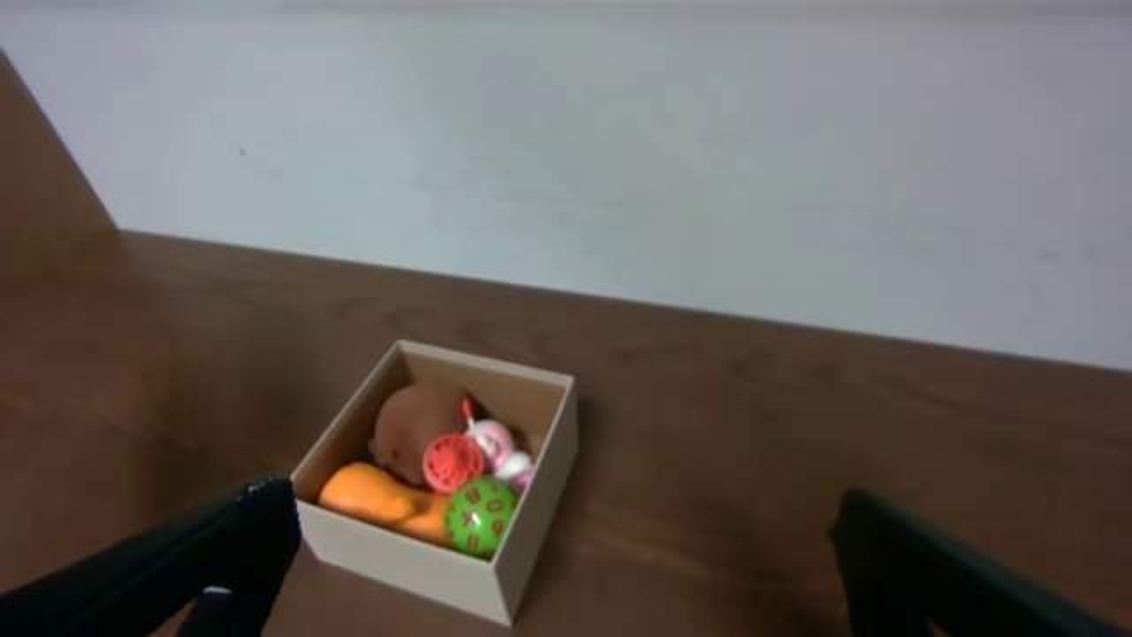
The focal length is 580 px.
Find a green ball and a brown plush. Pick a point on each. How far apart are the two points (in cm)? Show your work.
Green ball: pixel (485, 501), depth ~ 44.0 cm
Brown plush: pixel (421, 414), depth ~ 51.9 cm
Gap in the image plane ~ 8.6 cm
Depth gap = 51.9 - 44.0 = 7.9 cm
Straight-line distance = sqrt(gap in the image plane**2 + depth gap**2) = sqrt(8.6**2 + 7.9**2) = 11.7 cm
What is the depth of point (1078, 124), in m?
0.493
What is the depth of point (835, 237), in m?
0.619
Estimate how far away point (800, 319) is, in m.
0.698
